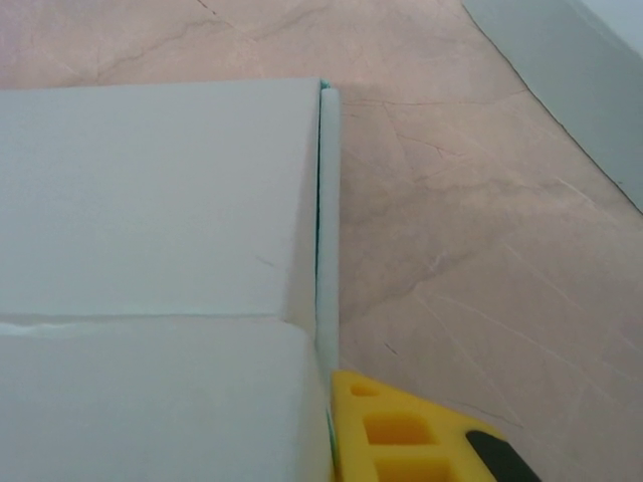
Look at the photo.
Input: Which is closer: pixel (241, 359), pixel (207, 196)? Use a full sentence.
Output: Of pixel (207, 196) and pixel (241, 359), the one nearer the lens is pixel (241, 359).
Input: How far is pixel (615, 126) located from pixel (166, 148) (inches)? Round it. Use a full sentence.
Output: The estimated distance from pixel (166, 148) to pixel (615, 126) is 6 inches.
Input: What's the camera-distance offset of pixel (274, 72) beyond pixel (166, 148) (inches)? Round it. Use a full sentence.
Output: Relative to the camera, pixel (274, 72) is deeper than pixel (166, 148) by 3 inches.
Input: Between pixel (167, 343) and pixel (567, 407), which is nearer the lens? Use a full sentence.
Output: Comparing pixel (567, 407) and pixel (167, 343), the smaller distance from the camera belongs to pixel (167, 343).
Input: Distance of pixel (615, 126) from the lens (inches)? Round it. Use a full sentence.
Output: The z-distance from the camera to pixel (615, 126) is 5 inches.
